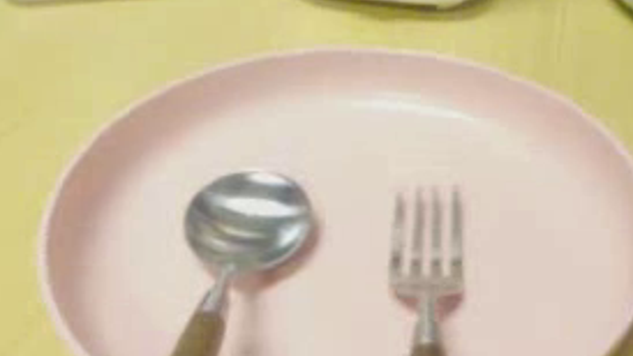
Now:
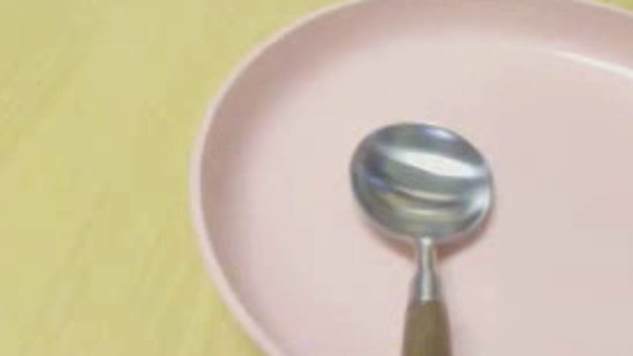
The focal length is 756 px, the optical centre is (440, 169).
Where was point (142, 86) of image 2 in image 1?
[73, 135]
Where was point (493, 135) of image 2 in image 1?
[346, 179]
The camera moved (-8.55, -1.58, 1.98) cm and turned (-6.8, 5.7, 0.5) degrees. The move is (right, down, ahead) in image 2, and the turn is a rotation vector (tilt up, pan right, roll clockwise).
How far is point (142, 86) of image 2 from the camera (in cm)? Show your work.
Same point in image 1: (73, 135)
Lens distortion: too large to triangulate
Estimated depth ≈ 28.7 cm
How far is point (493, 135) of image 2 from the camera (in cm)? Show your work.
Same point in image 1: (346, 179)
Lens distortion: small
With the camera's turn undone = (346, 179) rotated by (6.8, -5.7, -0.5) degrees = (267, 89)
Parallax in x = 267 - 493 = -226 px
Pixels from centre = 267 - 440 = -173 px
Depth = (focal length · move right - pixels from centre · move ahead) / parallax = (756 · (-8.55) - (-173) · 1.98) / (-226) = (-6463.8 - (-342.54)) / (-226) = -6121.26 / (-226) = 27.1 cm
